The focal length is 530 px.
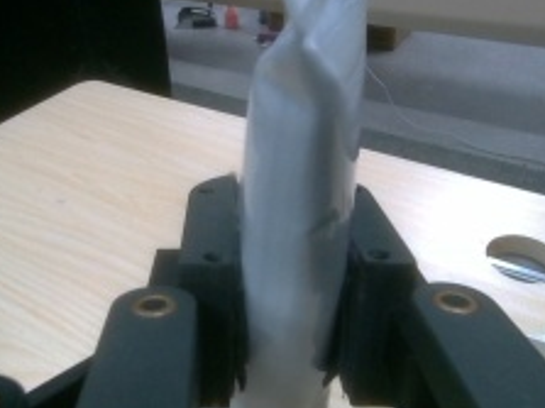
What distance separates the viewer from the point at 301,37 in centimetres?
6.5

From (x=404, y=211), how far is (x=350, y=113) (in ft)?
1.27

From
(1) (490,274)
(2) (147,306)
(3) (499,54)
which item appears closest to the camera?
(2) (147,306)

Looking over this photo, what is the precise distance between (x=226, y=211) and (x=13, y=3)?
146.6cm

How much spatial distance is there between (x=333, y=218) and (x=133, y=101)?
589 mm

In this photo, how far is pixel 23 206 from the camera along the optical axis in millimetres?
465

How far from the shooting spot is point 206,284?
0.08 m

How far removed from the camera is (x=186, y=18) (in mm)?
2674

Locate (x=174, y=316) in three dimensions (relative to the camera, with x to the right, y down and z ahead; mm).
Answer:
(-13, 15, 69)

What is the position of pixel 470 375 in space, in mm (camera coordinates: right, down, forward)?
(21, 19, 61)

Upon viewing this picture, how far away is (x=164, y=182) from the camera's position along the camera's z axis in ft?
1.60

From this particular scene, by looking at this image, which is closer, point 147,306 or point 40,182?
point 147,306

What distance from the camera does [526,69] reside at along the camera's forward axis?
2053 mm

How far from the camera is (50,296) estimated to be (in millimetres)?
379

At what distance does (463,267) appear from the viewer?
0.39m

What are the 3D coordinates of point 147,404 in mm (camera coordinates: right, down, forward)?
(-13, 21, 54)

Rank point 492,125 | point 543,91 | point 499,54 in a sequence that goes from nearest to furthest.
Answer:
1. point 492,125
2. point 543,91
3. point 499,54

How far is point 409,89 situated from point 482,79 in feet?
0.93

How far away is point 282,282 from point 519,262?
0.36 m

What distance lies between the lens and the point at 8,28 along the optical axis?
4.258 feet

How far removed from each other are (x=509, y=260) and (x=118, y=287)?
283 millimetres

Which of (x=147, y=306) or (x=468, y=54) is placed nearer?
(x=147, y=306)

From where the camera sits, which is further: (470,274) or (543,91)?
(543,91)
